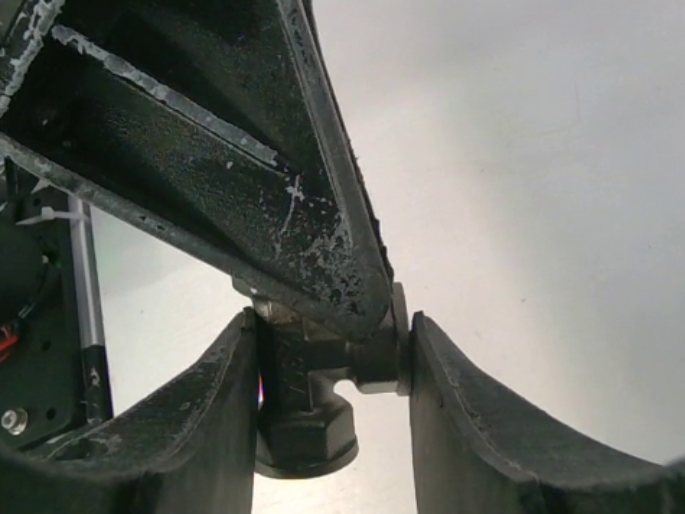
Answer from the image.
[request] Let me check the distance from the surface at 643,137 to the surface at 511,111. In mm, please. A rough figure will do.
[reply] ~63 millimetres
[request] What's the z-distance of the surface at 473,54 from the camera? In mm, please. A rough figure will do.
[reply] ~333 millimetres
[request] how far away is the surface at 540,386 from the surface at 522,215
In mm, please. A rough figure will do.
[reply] ~79 millimetres
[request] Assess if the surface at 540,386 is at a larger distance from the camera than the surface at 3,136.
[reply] yes
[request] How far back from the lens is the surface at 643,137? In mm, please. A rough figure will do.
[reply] ~283 millimetres
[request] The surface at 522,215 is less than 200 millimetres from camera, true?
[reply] no
